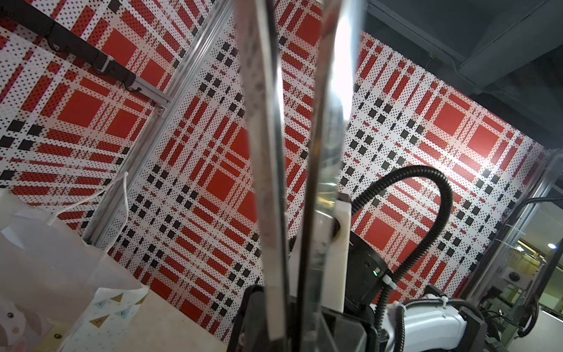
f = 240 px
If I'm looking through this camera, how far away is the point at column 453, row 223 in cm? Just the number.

66.9

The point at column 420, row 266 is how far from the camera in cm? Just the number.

67.4

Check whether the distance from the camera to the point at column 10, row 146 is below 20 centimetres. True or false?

False.

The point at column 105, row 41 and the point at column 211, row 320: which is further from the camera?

point at column 211, row 320

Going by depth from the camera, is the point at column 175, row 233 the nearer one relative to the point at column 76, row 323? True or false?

False.

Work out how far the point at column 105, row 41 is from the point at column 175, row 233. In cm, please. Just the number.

48.0

